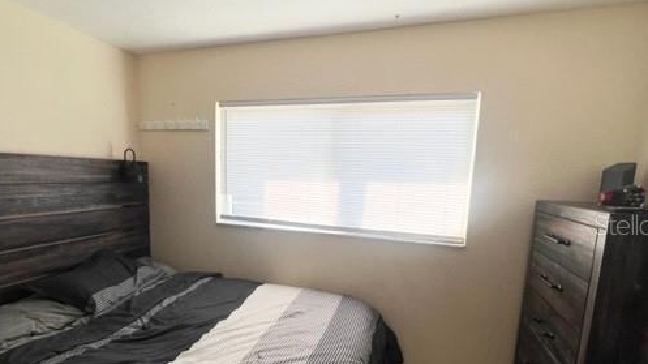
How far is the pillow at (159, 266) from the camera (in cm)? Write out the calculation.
Endpoints: (138, 258), (176, 271)
True size ≈ 31.4 cm
Size in pixels = √((176 - 138)² + (271 - 258)²) = 40 px
Focal length ≈ 330 px
Distance = focal length · true size / size in pixels = 330 · 31.4 / 40 = 259.1 cm
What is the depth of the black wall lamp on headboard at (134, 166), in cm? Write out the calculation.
Endpoints: (131, 147), (131, 182)
True size ≈ 27.2 cm
Size in pixels = 182 - 147 = 35 px
Distance = focal length · true size / size in pixels = 330 · 27.2 / 35 = 256.5 cm
